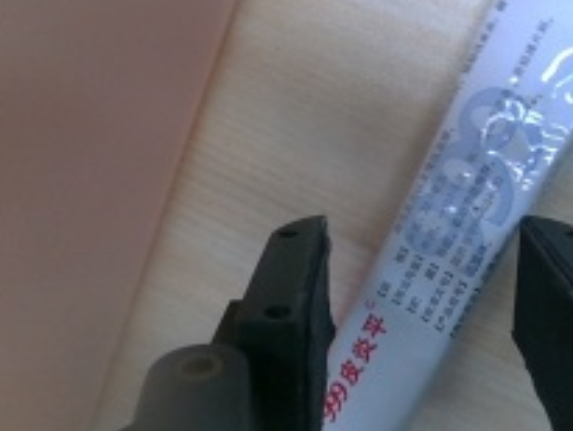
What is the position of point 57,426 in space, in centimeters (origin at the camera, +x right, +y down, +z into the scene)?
(-5.6, 5.3, 15.9)

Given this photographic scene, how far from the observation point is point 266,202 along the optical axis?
13.6 centimetres

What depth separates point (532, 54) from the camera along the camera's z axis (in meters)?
0.102

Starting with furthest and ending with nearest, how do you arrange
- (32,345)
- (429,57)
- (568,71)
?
1. (32,345)
2. (429,57)
3. (568,71)

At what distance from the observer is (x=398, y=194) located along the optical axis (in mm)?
127

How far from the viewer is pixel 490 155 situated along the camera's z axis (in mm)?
104

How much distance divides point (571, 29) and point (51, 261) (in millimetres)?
123

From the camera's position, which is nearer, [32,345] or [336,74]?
[336,74]

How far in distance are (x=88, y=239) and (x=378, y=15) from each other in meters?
0.082

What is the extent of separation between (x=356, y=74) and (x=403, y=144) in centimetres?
1.7

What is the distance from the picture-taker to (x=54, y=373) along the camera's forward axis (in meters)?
0.156

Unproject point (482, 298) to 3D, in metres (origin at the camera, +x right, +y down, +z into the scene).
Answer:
(0.042, 0.018, 0.126)

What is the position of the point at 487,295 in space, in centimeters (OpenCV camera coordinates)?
(4.3, 1.7, 12.6)

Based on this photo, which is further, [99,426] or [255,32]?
[99,426]

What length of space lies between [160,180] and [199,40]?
0.102 feet

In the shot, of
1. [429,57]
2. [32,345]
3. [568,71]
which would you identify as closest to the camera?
[568,71]

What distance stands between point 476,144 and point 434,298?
0.029 metres

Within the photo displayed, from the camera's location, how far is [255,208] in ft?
0.450

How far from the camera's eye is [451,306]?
10.9 centimetres

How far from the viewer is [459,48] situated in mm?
118

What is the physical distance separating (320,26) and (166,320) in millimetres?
76

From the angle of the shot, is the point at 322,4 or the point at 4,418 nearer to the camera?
the point at 322,4

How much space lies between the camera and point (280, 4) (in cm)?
12.7
